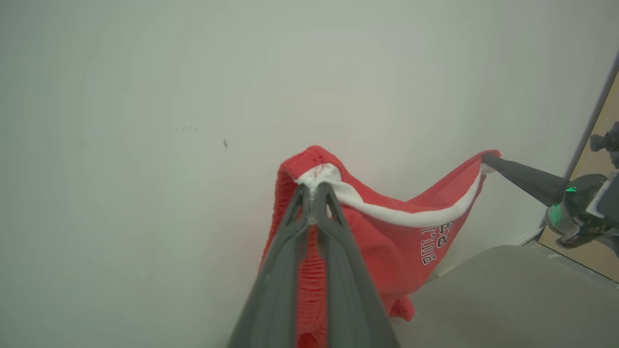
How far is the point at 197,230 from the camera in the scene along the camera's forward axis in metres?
0.278

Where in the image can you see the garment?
(387, 237)

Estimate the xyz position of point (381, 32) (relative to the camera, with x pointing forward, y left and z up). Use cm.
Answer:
(31.5, -9.8, 20.8)

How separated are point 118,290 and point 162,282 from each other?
44 mm

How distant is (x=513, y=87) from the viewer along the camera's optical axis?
51.4 cm

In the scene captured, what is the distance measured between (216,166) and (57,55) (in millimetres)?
159

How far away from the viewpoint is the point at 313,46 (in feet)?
0.915

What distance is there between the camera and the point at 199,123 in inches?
9.72

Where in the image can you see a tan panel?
[588,253]

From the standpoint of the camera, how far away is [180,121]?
0.238 meters

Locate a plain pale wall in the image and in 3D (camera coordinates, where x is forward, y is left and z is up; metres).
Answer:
(193,97), at (0.237, 0.118, 0.089)

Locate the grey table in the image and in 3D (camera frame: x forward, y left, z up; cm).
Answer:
[508,299], at (48.0, -42.3, -24.6)

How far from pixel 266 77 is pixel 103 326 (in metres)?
0.341

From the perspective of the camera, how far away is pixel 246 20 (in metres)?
0.239

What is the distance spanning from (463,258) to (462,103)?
0.441 m

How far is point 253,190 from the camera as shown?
296 millimetres

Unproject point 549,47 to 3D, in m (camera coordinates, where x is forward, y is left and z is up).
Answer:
(0.570, -0.623, 0.357)

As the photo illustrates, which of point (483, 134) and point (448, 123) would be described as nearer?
point (448, 123)

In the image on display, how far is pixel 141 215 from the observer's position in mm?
246

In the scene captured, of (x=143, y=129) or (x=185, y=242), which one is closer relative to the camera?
(x=143, y=129)

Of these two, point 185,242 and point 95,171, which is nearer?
point 95,171
